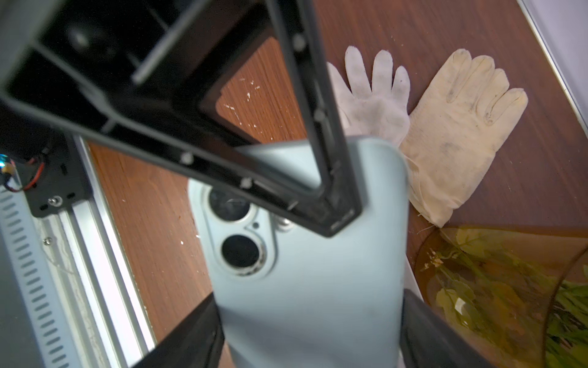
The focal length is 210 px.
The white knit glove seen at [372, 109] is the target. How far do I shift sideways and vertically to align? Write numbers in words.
right one hundred seven millimetres / up forty-four millimetres

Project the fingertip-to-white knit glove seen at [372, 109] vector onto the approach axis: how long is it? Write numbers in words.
two hundred sixty-one millimetres

